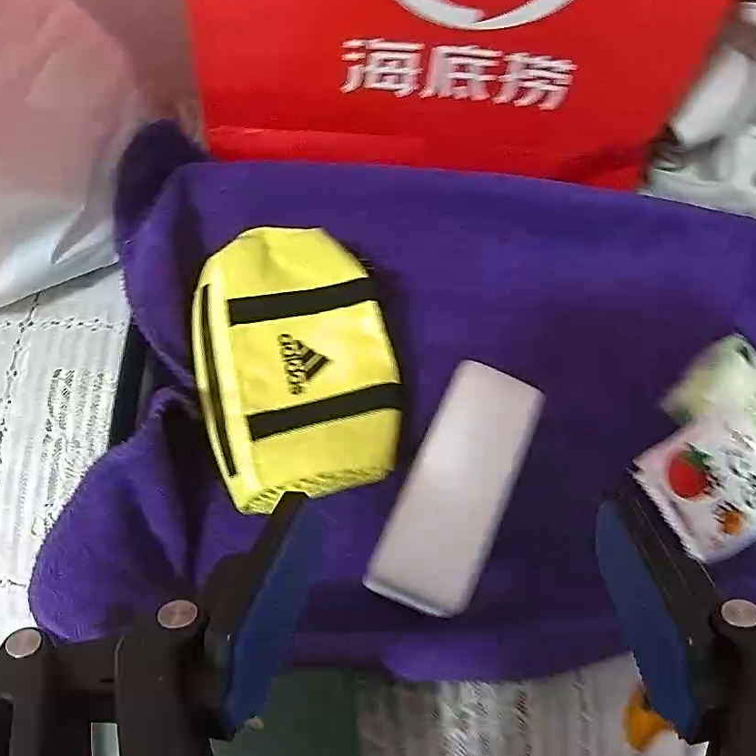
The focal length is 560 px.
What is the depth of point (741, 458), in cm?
22.3
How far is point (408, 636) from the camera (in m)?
0.161
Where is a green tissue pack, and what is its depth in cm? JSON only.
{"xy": [750, 392], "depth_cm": 24.0}
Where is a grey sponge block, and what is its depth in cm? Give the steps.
Pixel: (455, 488)
Edges: (409, 470), (504, 510)
Size in the image = sqrt((504 - 409)**2 + (510 - 470)**2) = 103 px
True size ~ 3.2 cm
Depth = focal length * true size / size in the image = 560 * 3.2 / 103 = 17.4 cm
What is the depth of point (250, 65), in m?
0.197
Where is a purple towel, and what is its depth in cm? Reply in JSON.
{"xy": [559, 294], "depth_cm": 27.5}
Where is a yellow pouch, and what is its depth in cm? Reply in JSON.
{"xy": [295, 366], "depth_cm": 20.6}
